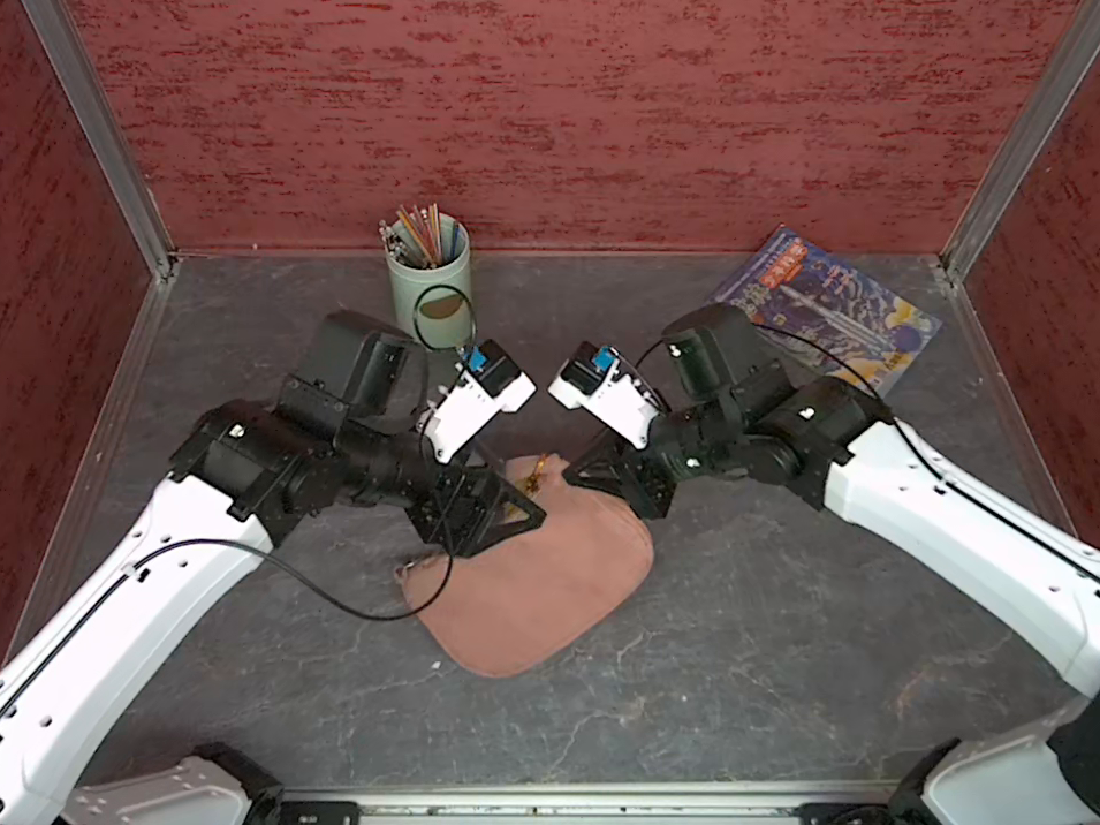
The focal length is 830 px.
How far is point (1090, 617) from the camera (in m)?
0.440
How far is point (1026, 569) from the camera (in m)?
0.469
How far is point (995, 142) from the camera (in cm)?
112.1
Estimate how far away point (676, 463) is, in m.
0.670
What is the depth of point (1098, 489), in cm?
97.9
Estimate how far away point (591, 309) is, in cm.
117.8
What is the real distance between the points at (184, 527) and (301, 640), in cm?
46.6
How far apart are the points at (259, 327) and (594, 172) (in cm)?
51.0
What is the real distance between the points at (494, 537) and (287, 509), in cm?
18.2
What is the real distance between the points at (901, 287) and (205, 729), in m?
1.042
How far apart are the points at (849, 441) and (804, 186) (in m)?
0.709
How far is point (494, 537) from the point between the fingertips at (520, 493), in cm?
6.8
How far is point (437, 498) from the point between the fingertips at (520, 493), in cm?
10.4
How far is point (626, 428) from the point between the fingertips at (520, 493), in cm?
10.5
